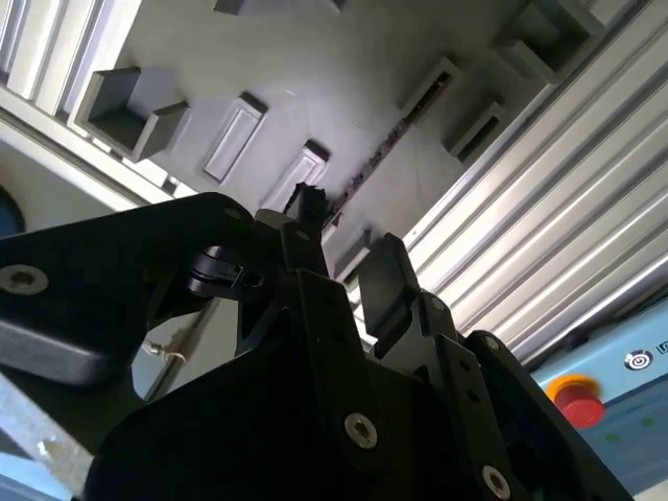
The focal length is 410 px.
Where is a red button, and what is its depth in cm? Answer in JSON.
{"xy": [576, 401], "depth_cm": 27.7}
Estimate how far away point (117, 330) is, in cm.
6.5
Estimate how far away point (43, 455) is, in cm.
6.0
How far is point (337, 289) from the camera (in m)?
0.10
